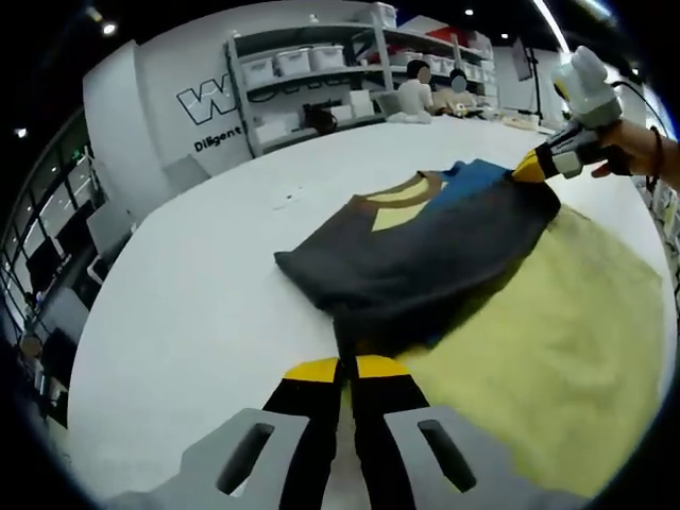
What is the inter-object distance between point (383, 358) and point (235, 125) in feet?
8.517

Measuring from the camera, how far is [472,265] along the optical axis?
0.492ft

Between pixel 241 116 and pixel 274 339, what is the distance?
256.5 cm

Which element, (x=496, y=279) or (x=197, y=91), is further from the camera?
(x=197, y=91)

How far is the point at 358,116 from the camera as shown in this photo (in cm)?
201.3

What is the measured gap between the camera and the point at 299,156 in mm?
609

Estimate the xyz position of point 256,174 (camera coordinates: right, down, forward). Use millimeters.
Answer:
(-236, -215, 545)

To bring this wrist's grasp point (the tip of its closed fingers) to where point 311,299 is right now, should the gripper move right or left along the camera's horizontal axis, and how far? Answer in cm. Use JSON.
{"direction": "left", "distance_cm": 2.1}

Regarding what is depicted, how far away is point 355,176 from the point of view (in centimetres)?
36.4

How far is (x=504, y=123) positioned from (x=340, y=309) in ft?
4.368

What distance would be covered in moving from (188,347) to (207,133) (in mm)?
2490

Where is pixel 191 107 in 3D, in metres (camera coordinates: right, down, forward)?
(-1.582, -1.521, 1.542)

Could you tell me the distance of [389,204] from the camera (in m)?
0.256

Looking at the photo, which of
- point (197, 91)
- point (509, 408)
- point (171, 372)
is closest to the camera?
point (509, 408)

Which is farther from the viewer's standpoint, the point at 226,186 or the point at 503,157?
the point at 226,186

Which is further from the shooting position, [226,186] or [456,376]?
[226,186]

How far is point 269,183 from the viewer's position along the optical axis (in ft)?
1.454

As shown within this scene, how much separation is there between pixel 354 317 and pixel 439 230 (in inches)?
4.42

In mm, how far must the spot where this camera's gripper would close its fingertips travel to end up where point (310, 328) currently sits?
31

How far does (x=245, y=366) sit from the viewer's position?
0.425 feet

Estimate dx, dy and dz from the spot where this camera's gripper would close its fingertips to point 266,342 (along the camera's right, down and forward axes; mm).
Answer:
(-53, 11, 19)

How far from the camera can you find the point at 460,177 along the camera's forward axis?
27.0 centimetres

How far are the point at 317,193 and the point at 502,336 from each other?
0.990 ft

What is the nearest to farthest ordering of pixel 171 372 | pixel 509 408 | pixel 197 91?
pixel 509 408, pixel 171 372, pixel 197 91

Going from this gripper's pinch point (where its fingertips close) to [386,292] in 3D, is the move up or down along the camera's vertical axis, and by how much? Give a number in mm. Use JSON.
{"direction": "up", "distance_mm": 27}

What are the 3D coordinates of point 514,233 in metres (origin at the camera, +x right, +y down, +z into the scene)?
(0.158, -0.020, 0.166)

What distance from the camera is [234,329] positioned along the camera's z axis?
15.6 centimetres
